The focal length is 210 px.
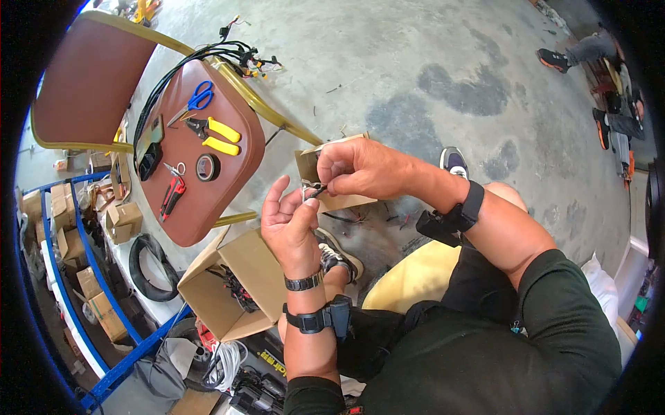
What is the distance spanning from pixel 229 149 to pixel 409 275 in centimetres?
49.4

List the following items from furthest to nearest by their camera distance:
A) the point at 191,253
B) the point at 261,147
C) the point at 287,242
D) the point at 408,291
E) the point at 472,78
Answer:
the point at 191,253 > the point at 472,78 > the point at 408,291 > the point at 261,147 > the point at 287,242

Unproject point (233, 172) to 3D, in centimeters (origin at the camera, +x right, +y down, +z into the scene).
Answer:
(-18.9, -7.0, 34.9)

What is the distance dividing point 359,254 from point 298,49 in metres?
0.878

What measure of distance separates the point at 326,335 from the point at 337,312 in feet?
0.153

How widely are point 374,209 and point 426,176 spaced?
0.543 meters

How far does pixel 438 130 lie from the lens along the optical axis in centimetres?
66.7

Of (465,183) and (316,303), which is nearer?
(465,183)

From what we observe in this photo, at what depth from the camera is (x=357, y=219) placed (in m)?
0.789

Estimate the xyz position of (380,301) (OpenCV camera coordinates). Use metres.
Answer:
(0.112, 0.240, 0.520)

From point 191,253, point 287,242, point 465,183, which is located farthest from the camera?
point 191,253

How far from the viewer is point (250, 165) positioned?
1.202 ft

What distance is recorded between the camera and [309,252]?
283 millimetres

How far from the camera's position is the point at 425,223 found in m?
0.281

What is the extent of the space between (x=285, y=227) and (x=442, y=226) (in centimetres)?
21.3

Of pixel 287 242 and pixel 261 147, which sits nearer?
pixel 287 242

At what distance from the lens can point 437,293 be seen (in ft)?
1.487

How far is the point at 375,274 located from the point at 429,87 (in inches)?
29.74

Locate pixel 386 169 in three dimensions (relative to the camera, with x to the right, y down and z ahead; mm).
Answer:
(55, -47, 234)

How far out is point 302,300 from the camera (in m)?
0.296

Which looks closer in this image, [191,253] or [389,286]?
[389,286]

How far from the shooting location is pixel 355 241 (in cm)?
80.5

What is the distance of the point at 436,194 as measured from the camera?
23.0 centimetres
